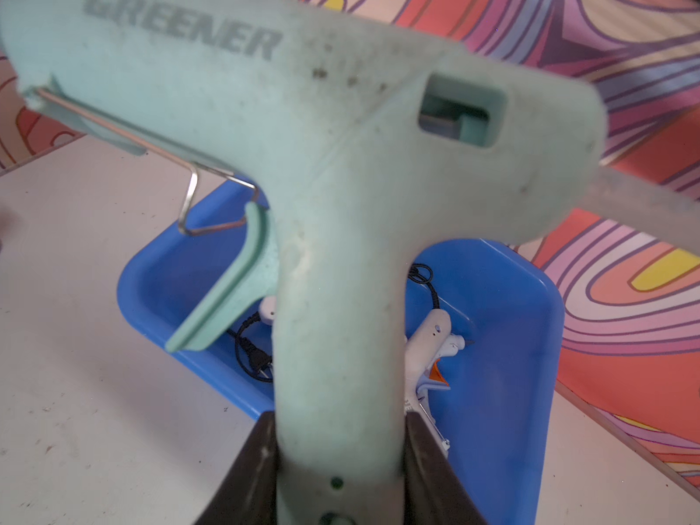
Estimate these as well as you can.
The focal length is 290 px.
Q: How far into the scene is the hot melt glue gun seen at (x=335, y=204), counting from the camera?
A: roughly 2.4 inches
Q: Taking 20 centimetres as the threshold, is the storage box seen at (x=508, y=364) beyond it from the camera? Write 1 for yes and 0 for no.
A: 1
